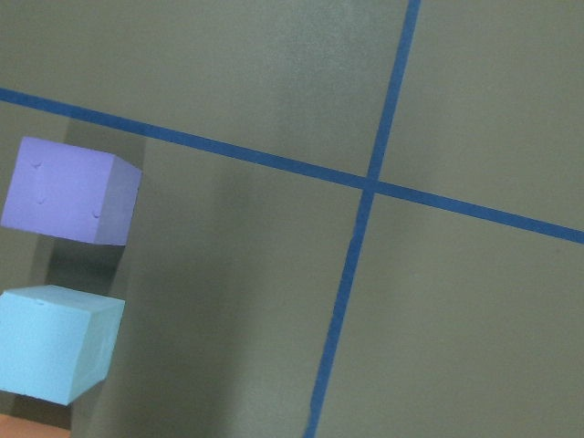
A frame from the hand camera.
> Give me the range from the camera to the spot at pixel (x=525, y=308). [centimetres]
34.2
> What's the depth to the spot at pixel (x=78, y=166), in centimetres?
27.4
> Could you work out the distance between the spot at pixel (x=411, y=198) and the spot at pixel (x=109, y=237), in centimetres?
23.2
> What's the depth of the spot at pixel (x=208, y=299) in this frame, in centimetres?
33.1
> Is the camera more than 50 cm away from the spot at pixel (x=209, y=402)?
no
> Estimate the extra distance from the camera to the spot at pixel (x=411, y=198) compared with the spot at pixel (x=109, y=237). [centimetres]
5.1
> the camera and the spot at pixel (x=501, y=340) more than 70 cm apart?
no
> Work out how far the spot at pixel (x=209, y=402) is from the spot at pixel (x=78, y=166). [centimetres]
19.9
